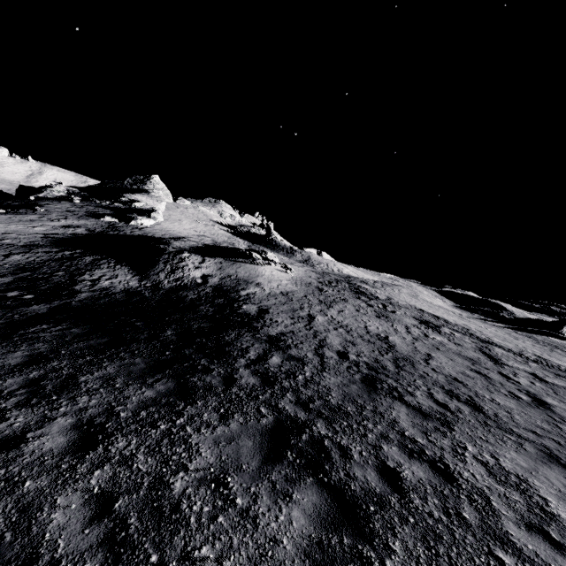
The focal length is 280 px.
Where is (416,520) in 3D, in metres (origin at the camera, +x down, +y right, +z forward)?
(3.22, 1.80, 3.83)

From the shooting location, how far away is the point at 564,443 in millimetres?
6773

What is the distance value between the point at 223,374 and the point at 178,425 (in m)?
2.44

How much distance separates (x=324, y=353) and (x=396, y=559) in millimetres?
7460

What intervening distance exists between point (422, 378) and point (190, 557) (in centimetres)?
880

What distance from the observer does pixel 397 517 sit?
151 inches

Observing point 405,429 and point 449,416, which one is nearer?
point 405,429

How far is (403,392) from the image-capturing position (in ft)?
27.1

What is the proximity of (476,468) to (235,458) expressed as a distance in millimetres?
4389

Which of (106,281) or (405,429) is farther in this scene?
(106,281)

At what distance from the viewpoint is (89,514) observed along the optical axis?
3.25m

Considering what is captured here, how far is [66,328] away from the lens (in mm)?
10164

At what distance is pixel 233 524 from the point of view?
339 centimetres

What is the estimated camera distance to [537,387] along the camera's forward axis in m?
10.9

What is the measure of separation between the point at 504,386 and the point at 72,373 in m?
13.7

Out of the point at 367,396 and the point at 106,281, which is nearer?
the point at 367,396

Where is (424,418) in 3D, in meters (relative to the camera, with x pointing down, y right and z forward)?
(3.26, 3.39, 6.80)

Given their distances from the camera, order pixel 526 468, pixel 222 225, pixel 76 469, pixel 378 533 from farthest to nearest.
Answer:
1. pixel 222 225
2. pixel 526 468
3. pixel 76 469
4. pixel 378 533

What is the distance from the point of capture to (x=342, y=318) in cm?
1734

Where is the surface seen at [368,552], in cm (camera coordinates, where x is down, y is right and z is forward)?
(314, 100, 330)

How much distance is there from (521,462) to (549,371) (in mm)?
12524

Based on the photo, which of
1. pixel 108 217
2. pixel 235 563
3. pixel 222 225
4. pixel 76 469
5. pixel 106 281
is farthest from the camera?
pixel 222 225

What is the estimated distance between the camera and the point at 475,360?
1324 cm
